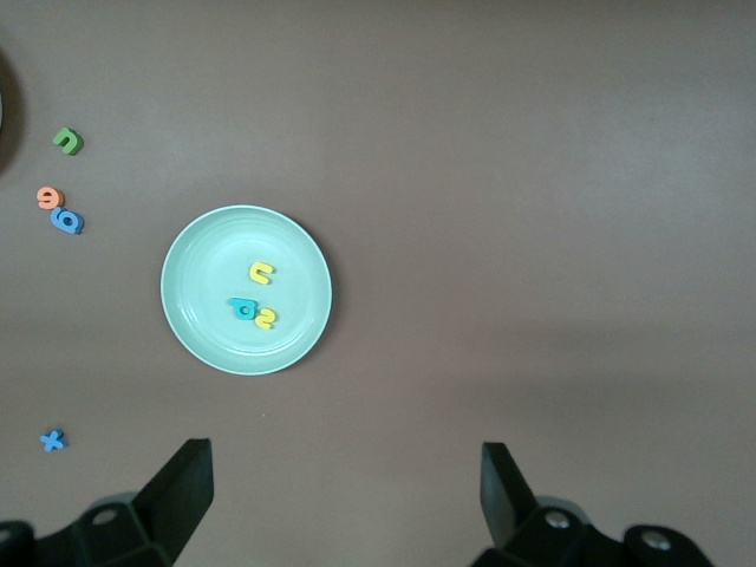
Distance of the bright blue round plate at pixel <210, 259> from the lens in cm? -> 54.1
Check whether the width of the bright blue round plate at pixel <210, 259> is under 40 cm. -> yes
